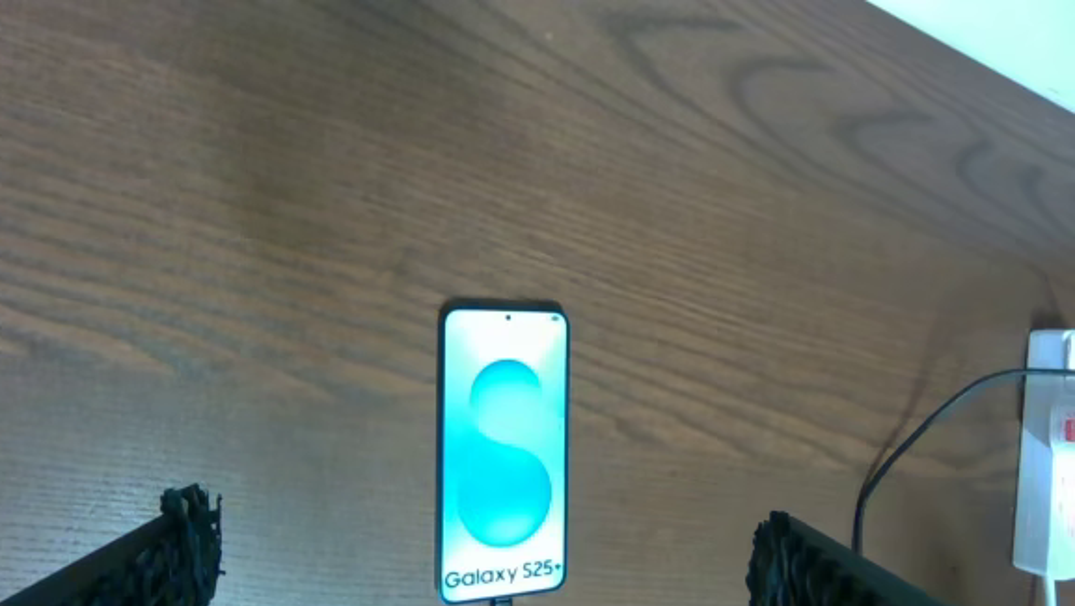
Which side edge, left or right, would the white adapter leave the frame through if it took the shortest horizontal path out? -> right
Turn the image a quarter turn counterclockwise. Which of the white adapter or the phone would then be further left? -> the phone
If the white adapter tows the phone behind it, which way is the pair heading in the image, left or right? -> right
Does the phone fall short of being as close to the camera as the white adapter? -> no
With depth measured from the camera, does `depth(the phone) < depth(the white adapter)` hold? -> yes
